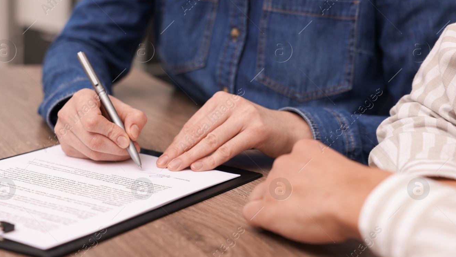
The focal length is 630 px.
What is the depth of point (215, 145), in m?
0.57
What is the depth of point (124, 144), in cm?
55.8
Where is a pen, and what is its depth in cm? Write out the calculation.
Pixel: (107, 103)
Endpoints: (80, 51), (141, 168)
Size in pixels = sqrt((141 - 80)**2 + (168 - 51)**2) = 132 px
Physical size ~ 12.7 cm
Distance = focal length * physical size / size in pixels = 630 * 12.7 / 132 = 60.6 cm
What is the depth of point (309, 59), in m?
0.75
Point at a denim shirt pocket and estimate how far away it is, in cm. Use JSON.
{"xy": [307, 46], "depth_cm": 74.9}
